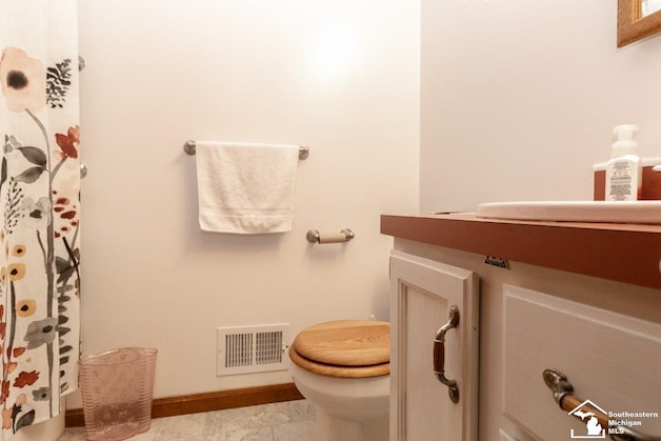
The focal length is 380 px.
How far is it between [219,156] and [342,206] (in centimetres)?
56

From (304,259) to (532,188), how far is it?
3.05ft

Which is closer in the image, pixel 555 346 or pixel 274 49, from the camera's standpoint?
pixel 555 346

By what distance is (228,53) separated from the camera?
1.55 m

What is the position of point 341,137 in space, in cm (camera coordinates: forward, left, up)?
(167, -5, 37)

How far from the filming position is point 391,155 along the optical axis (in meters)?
1.74

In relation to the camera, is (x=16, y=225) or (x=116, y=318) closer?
(x=16, y=225)

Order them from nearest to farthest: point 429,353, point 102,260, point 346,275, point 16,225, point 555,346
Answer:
point 555,346 → point 429,353 → point 16,225 → point 102,260 → point 346,275

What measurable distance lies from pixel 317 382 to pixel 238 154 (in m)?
0.91

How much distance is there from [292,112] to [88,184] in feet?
2.73

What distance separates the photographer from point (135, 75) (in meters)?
1.45

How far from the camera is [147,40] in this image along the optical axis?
4.80ft

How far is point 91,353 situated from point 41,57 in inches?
40.7

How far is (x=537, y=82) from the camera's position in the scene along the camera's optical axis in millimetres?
1047

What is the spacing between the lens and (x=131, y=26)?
1446 mm

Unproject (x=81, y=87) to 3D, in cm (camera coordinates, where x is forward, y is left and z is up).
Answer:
(141, 92, 49)

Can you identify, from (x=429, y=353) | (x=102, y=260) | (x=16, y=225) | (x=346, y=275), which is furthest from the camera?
(x=346, y=275)

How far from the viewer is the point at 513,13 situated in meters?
1.16

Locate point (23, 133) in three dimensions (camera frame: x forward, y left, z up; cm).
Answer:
(113, 91, 26)

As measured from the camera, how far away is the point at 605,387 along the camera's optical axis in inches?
12.9

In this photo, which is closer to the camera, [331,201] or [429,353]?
[429,353]

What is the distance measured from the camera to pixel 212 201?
4.84ft

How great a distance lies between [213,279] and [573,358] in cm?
138
